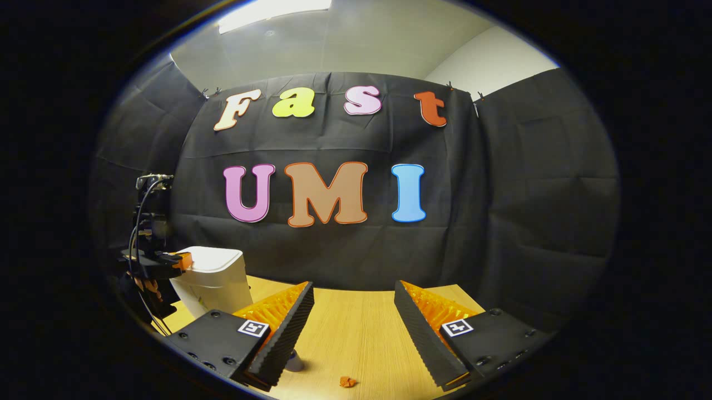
the wooden table at (356,333) depth (from camera): 468 mm.
range to the spot at (347,109): 804 mm.
camera-to-spot at (382,209) distance: 813 mm.
the spot at (337,245) depth from viewpoint: 822 mm.
distance from the spot at (337,245) to the wooden table at (356,333): 454 mm.
sensor-to-spot at (434,164) distance: 805 mm.
camera depth of the spot at (320,244): 821 mm.
the spot at (291,177) depth value: 798 mm.
